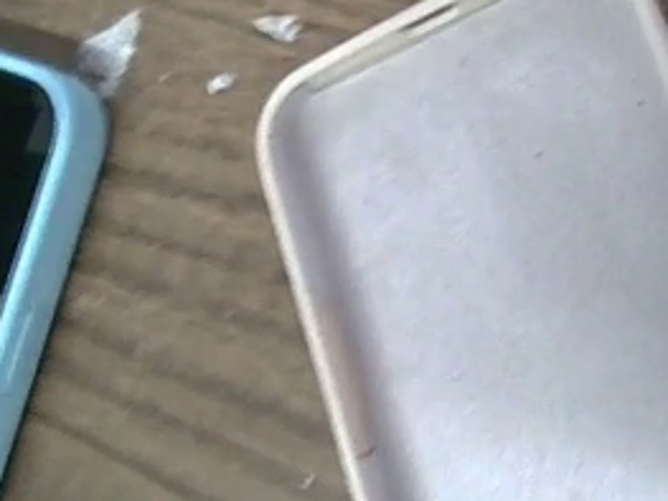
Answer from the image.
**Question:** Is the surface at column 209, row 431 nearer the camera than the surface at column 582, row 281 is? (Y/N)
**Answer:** N

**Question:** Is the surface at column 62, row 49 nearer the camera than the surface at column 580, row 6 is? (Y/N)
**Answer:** N

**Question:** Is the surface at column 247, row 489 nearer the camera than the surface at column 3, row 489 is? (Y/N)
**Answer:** Y

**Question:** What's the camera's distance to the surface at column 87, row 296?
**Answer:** 22.0 cm

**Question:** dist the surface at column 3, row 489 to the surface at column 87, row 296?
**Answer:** 4.6 cm

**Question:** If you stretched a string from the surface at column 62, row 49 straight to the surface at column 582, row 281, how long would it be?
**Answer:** 13.1 cm

